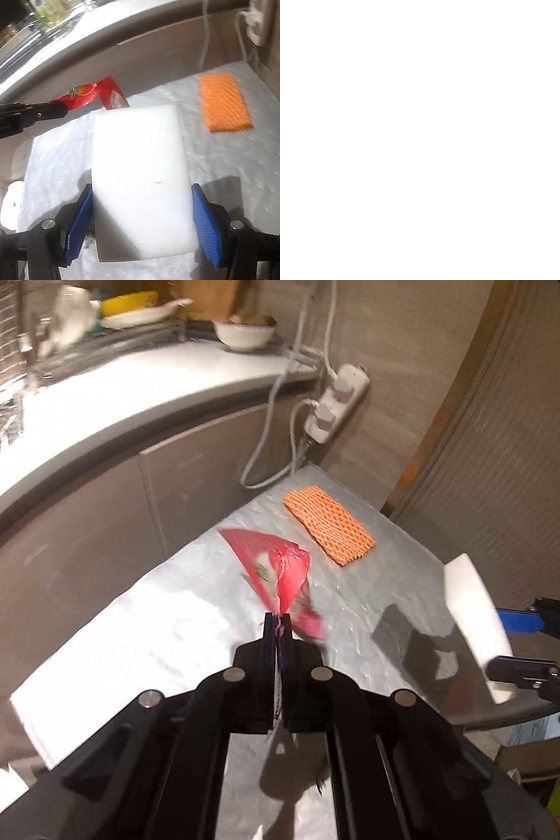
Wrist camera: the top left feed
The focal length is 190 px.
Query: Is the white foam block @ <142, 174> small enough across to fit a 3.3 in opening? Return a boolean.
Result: true
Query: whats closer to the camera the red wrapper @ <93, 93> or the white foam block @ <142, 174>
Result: white foam block
